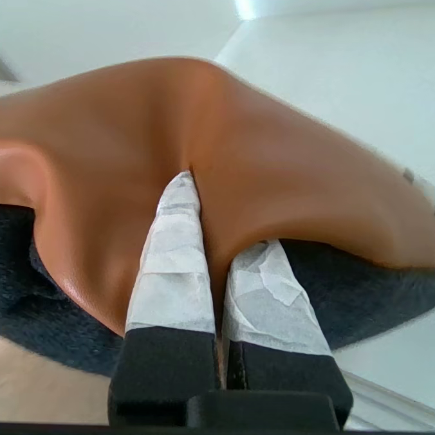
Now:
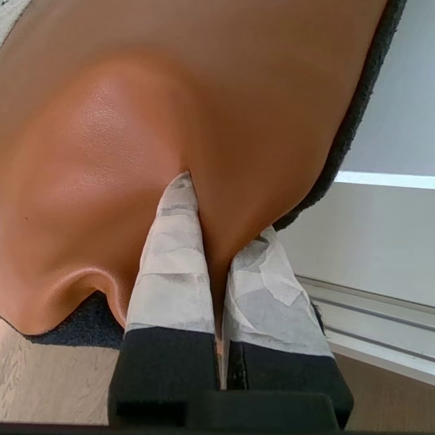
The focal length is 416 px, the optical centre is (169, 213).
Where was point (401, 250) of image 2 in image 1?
[392, 349]
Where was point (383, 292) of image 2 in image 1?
[374, 380]
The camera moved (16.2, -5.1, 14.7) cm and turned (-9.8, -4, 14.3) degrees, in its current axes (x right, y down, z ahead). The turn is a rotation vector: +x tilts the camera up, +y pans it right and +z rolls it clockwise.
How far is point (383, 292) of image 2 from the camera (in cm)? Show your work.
Same point in image 1: (374, 380)
Lens distortion: small
Corrected for the turn = (374, 380) rotated by (9.8, 4, -14.3) degrees = (428, 250)
Disparity in x = 428 - 383 = 45 px
Pixels from centre = 428 - 169 = 259 px
Depth = (focal length × move right - pixels from centre × move ahead) / disparity = (416 × 16.2 - 259 × 14.7) / 45 = (6739.2 - 3807.3) / 45 = 2931.9 / 45 = 65.2 cm
